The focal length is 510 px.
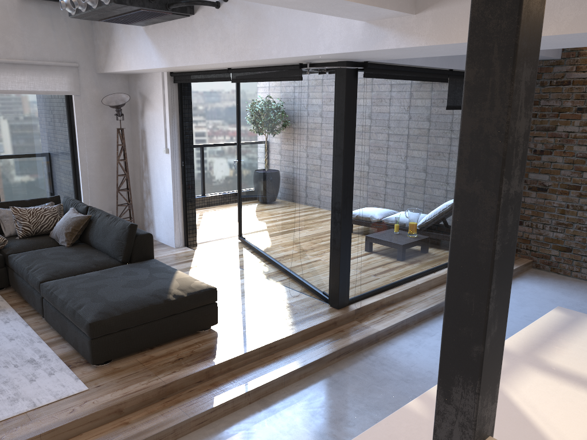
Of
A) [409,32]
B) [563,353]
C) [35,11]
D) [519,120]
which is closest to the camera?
[519,120]

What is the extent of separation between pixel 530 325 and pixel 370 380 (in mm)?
1485

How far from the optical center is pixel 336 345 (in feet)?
13.0

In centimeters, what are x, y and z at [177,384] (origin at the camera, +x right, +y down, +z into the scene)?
(-74, 101, 327)

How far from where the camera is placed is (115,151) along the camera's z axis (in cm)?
646

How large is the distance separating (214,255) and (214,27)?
269 cm

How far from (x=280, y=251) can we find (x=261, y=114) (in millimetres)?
1530

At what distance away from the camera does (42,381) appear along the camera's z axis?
3.21m

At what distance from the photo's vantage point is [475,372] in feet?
3.53

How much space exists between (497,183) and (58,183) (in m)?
6.11

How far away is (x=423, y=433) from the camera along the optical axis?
64.4 inches

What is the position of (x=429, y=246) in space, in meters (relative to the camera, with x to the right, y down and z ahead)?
(1.41, 0.19, 5.28)

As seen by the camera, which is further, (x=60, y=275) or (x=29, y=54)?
(x=29, y=54)

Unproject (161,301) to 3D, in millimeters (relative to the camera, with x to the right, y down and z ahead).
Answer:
(-943, 527, 3629)

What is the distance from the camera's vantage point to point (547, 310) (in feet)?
16.2

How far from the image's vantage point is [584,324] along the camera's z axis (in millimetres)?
2465

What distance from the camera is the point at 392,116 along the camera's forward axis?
14.6ft

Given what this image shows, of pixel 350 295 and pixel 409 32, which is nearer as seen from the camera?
pixel 409 32

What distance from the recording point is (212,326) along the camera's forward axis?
159 inches

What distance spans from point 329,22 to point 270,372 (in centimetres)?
240

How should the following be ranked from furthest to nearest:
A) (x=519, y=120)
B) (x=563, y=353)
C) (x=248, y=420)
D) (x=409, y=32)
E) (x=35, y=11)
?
(x=35, y=11)
(x=248, y=420)
(x=409, y=32)
(x=563, y=353)
(x=519, y=120)

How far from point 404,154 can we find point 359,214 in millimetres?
777

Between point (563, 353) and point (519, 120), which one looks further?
point (563, 353)
